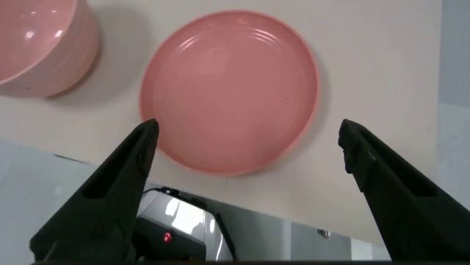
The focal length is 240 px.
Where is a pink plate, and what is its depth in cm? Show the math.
Location: (231, 90)
Endpoints: (178, 162), (280, 22)
Span in pixels = √((280 - 178)² + (162 - 22)²) = 173 px
Real span ≈ 17.5 cm
Depth = focal length × real span / span in pixels = 240 × 17.5 / 173 = 24.3 cm
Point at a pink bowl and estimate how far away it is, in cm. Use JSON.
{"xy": [38, 44], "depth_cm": 30.1}
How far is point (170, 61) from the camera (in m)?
0.264
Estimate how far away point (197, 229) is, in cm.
75.8
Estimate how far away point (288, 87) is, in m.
0.236
